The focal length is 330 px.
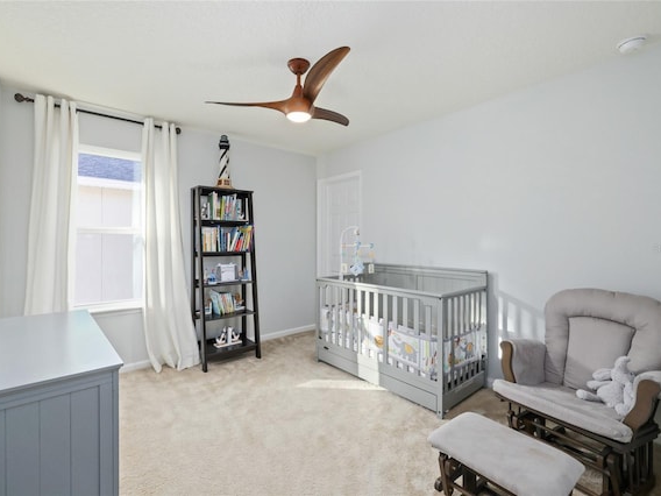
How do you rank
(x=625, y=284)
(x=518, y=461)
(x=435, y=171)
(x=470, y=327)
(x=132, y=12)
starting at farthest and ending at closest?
(x=435, y=171)
(x=470, y=327)
(x=625, y=284)
(x=132, y=12)
(x=518, y=461)

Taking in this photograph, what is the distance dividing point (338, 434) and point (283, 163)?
3.23 metres

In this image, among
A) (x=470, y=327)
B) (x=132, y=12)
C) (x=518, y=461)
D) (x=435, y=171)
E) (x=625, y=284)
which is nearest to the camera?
(x=518, y=461)

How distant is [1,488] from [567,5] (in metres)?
3.03

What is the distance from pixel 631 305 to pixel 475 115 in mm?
1874

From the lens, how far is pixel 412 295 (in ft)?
8.40

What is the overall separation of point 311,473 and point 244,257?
2494 millimetres

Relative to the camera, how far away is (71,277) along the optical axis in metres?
2.75

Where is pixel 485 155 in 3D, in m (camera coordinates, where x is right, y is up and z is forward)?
(1.35, 0.81, 2.92)

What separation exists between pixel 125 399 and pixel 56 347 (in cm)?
144

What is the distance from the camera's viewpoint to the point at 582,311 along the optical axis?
7.04ft

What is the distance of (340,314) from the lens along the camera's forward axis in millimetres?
3206

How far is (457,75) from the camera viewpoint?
242 cm

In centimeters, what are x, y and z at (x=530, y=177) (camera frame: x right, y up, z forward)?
(157, 55, 265)

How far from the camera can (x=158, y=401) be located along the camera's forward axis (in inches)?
99.7

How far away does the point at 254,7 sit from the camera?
1687 mm

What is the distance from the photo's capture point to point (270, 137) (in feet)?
12.6

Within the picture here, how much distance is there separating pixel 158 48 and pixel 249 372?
2663mm

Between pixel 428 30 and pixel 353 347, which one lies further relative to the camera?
pixel 353 347

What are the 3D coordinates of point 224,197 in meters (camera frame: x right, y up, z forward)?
(-1.14, 0.54, 3.50)

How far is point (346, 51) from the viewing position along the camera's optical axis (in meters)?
1.60

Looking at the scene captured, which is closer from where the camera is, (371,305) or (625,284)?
(625,284)

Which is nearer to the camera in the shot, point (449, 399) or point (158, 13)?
point (158, 13)
